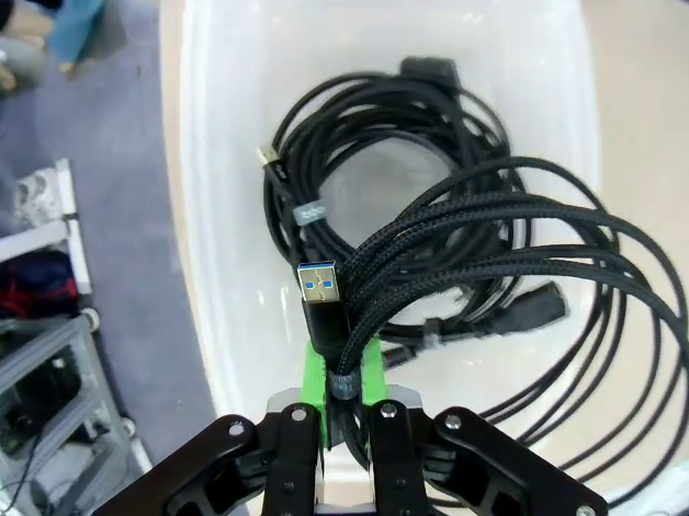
- depth to the point at column 195, row 426: 1.386 metres
- line length the point at column 576, row 301 to the point at column 195, row 426: 1.470 metres
- range offset the point at column 576, row 301 behind the point at column 405, row 54: 0.047 metres
- the point at column 444, row 305 depth: 0.286 metres
